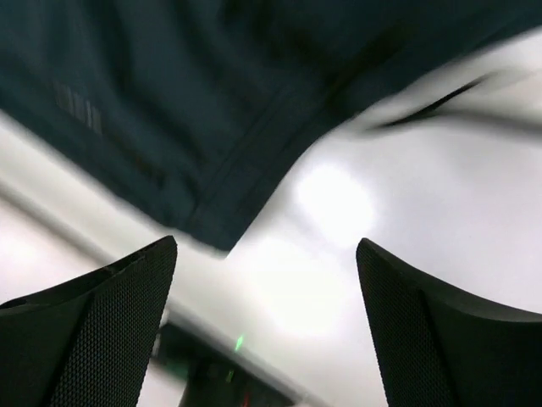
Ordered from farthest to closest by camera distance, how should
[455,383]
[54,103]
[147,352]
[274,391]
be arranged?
[274,391] > [54,103] > [147,352] > [455,383]

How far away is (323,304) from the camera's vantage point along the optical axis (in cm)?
31.1

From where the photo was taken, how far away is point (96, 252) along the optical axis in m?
0.322

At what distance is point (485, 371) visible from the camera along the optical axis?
2.28 inches

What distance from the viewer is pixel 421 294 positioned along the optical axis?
8.3 centimetres

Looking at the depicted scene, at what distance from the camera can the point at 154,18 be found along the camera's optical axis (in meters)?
0.189

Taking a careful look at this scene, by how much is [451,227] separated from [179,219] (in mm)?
209

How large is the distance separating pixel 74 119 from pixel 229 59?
129 millimetres

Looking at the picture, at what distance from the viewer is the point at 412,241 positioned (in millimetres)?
255

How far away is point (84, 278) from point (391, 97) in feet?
0.599

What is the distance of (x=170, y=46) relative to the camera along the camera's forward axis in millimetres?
197

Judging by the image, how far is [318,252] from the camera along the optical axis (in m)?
0.276

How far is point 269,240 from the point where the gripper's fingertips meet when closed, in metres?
0.129

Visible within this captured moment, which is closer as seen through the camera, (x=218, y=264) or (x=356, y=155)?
(x=356, y=155)

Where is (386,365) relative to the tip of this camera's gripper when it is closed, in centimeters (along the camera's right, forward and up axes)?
(4.1, -4.2, -3.4)

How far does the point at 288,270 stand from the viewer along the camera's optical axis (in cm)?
29.4

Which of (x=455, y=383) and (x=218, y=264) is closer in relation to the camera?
(x=455, y=383)

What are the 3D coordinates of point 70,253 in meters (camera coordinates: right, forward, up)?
(-0.204, 0.323, -0.052)

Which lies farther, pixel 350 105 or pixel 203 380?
pixel 203 380

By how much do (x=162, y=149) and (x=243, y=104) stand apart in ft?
0.239

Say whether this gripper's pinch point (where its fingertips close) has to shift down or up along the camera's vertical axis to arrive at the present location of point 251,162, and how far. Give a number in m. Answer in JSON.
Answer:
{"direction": "up", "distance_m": 0.046}

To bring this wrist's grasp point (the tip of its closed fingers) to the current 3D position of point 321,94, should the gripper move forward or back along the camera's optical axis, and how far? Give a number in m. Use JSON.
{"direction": "forward", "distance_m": 0.046}

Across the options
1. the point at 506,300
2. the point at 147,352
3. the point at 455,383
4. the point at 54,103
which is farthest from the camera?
the point at 506,300

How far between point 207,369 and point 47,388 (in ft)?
1.123

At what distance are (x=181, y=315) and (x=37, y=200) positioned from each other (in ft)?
0.581

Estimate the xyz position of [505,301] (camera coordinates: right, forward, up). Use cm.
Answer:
(18.8, 27.3, -8.3)

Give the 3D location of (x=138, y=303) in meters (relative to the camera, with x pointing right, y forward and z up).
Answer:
(-0.047, 0.110, -0.034)
